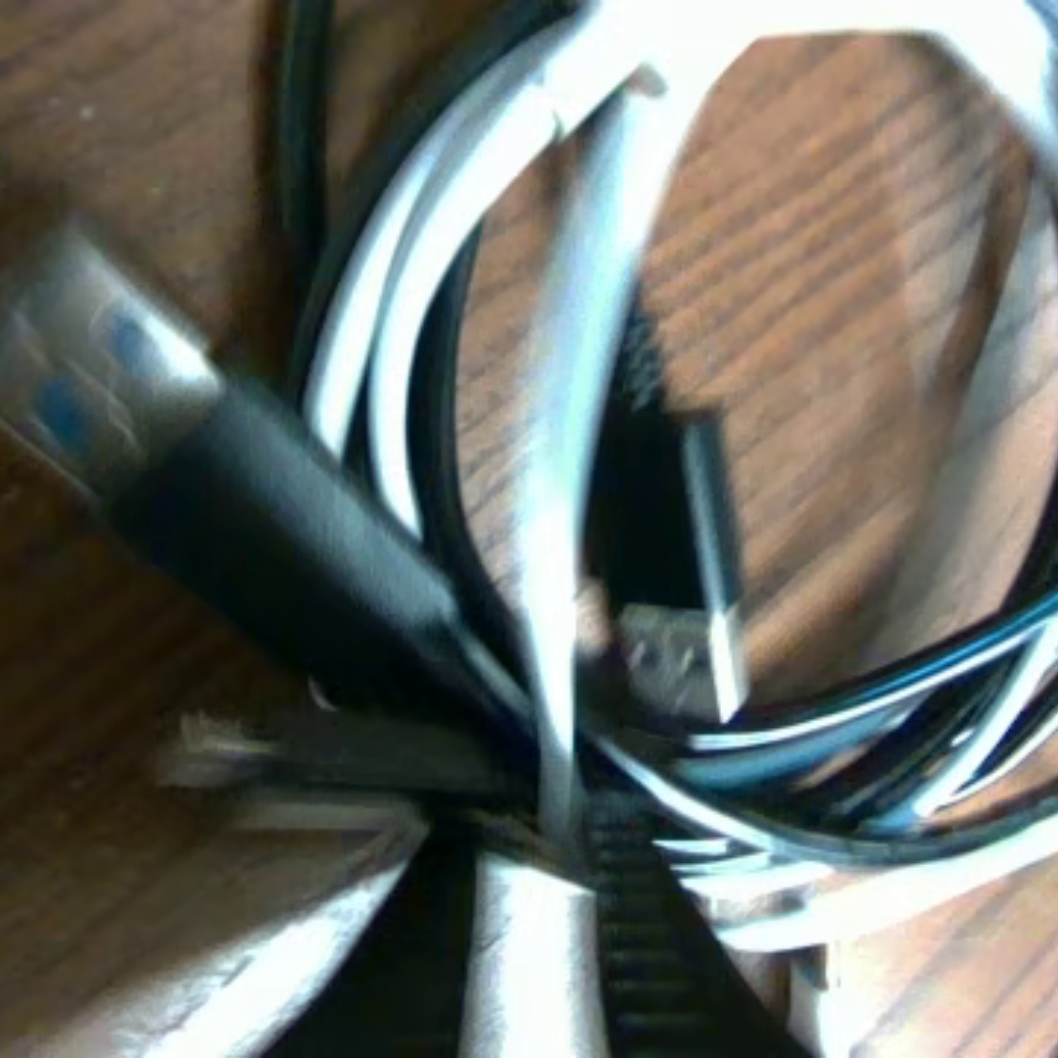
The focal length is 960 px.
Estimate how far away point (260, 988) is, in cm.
9.4
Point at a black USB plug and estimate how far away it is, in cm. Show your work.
Pixel: (662, 518)
Opposite edges: (652, 323), (675, 713)
Span in the image = √((675 - 652)² + (713 - 323)²) = 391 px
Physical span ≈ 4.1 cm
Depth = focal length · physical span / span in the image = 960 · 4.1 / 391 = 10.1 cm
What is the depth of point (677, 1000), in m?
0.060
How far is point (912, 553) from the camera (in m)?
0.129
